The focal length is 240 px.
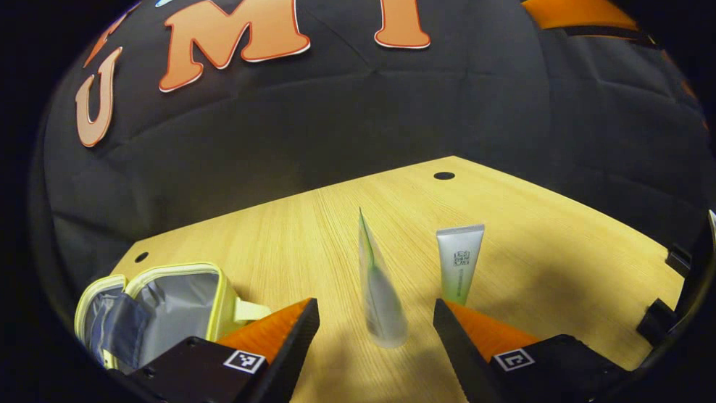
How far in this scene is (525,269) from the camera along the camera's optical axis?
22.8 centimetres

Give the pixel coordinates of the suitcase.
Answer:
(158,302)

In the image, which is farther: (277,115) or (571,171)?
(571,171)

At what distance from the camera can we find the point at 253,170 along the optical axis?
53.1 centimetres

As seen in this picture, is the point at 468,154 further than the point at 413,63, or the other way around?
the point at 468,154

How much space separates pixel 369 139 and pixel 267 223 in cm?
33.8

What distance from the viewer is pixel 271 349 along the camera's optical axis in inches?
3.07

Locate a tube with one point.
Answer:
(379, 288)

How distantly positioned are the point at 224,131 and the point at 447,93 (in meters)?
0.581

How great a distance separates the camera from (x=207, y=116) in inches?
16.60

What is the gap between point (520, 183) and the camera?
43.4cm

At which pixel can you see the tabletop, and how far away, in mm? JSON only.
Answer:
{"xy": [549, 230], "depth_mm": 274}

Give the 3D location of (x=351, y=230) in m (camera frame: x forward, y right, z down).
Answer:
(0.401, -0.011, 0.059)

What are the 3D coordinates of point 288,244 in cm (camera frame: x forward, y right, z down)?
(39.4, -12.5, 8.7)

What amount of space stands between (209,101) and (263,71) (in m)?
0.148

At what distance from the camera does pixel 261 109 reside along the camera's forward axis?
45.6 cm

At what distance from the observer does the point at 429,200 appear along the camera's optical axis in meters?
0.448

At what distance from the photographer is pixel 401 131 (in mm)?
568

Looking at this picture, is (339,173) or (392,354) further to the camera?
(339,173)

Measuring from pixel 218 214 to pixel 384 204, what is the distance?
1.507 feet
